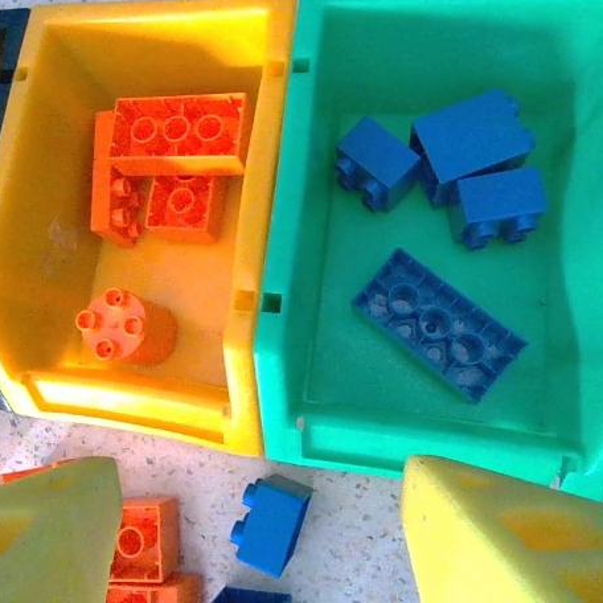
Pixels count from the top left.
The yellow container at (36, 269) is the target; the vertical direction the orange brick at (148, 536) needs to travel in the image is up.
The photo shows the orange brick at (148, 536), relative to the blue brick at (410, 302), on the left.
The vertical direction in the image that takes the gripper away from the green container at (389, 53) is down.
